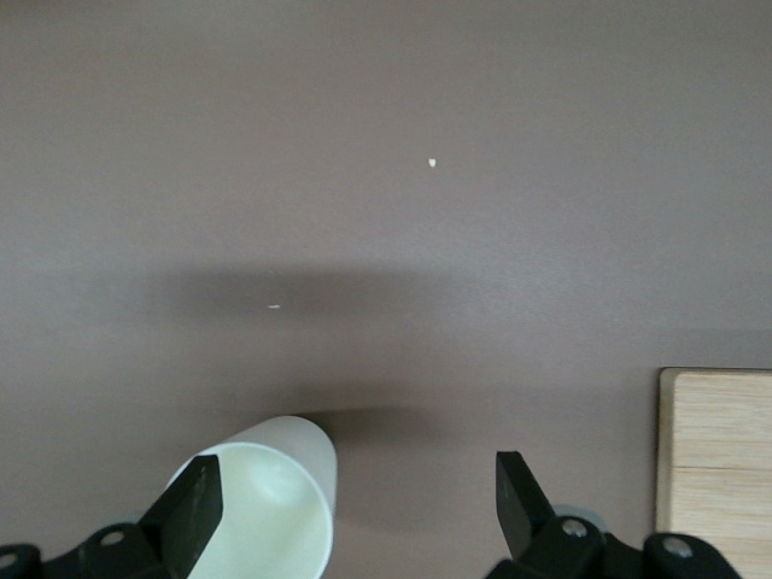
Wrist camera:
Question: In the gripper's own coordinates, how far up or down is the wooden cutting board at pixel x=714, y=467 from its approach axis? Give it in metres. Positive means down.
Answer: 0.05

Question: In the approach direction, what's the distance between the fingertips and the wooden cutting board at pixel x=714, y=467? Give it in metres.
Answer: 0.08

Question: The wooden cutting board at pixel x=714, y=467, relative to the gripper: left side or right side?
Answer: right

